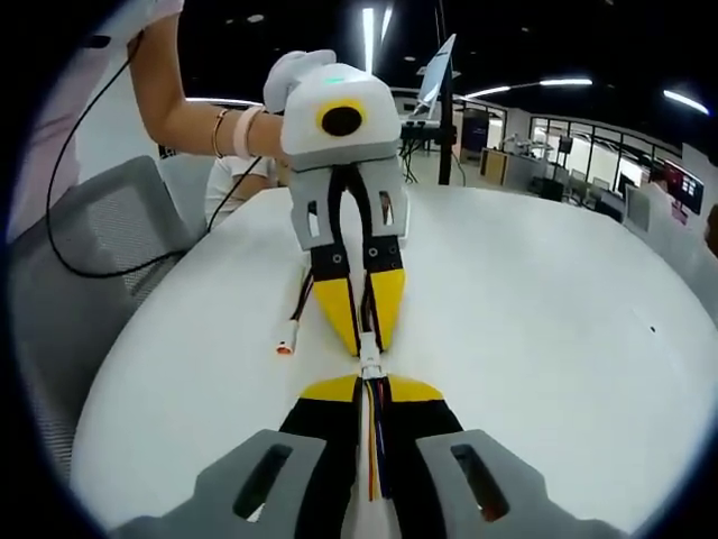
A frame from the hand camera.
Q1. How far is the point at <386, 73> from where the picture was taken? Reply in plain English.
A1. The distance between the lens and the point at <386, 73> is 386.0 cm.

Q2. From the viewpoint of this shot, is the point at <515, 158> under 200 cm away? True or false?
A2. False

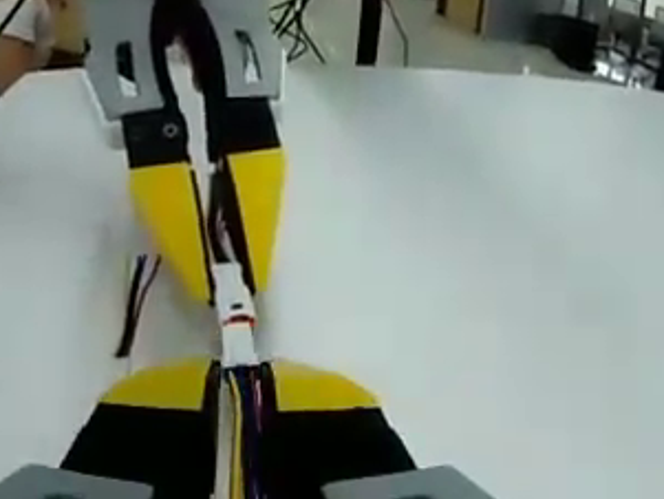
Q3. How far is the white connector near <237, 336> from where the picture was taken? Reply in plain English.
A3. The distance between the lens and the white connector near <237, 336> is 13.7 cm.

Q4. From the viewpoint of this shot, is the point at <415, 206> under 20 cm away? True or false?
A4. False

